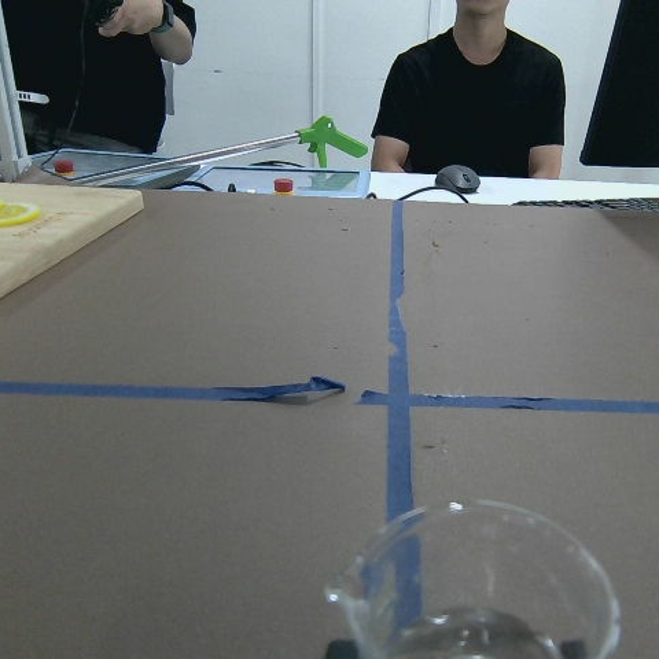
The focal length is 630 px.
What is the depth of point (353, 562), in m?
0.20
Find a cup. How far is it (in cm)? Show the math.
Position in the image: (474, 580)
Edge pixels: (332, 579), (608, 579)
Apparent size = 608 - 332 = 276 px
Real size: about 8.8 cm
Distance = focal length * real size / apparent size = 630 * 8.8 / 276 = 20.1 cm
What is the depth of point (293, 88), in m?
2.38
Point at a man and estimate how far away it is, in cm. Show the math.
Position in the image: (474, 96)
Edge pixels: (386, 83), (563, 90)
Apparent size = sqrt((563 - 386)^2 + (90 - 83)^2) = 177 px
Real size: about 44.3 cm
Distance = focal length * real size / apparent size = 630 * 44.3 / 177 = 157.7 cm
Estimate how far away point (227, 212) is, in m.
0.58
